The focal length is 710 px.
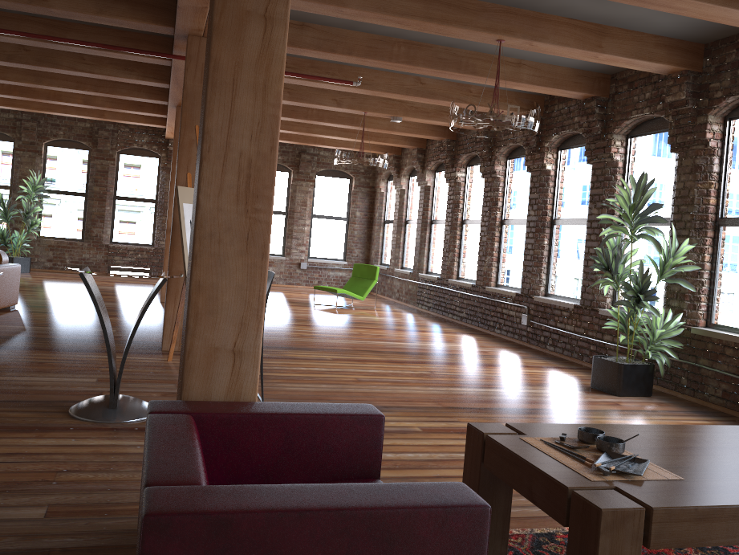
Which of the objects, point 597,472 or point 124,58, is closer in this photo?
point 597,472

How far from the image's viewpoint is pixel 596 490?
2186 millimetres

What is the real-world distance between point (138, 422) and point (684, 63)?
5.77 meters

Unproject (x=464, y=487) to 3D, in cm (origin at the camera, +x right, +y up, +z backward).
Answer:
(26, -57, -197)

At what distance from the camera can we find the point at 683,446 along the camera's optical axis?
281cm

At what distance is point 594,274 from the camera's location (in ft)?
27.4

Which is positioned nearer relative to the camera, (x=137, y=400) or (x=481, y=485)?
(x=481, y=485)

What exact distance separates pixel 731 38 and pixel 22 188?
13.0 metres

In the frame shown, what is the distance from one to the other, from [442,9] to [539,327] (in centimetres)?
482

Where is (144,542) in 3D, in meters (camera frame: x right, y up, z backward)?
(-0.50, -0.59, -1.61)

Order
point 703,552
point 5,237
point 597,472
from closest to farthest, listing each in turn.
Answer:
point 597,472 → point 703,552 → point 5,237

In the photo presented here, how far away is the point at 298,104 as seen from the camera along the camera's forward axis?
10.2m

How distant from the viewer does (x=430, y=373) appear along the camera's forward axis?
6.97m

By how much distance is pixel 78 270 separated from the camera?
426 centimetres

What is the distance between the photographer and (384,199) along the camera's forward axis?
16.6 m

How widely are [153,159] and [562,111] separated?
987cm

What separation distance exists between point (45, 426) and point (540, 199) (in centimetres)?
714

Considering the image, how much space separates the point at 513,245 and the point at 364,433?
8258 mm

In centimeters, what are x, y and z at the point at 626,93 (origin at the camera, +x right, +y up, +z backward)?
(286, 205, -785)

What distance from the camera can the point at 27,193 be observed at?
14.9 meters

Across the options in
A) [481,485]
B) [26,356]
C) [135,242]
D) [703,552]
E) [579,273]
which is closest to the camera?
[481,485]

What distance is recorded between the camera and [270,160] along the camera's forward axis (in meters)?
2.73

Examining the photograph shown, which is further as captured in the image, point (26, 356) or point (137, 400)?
point (26, 356)
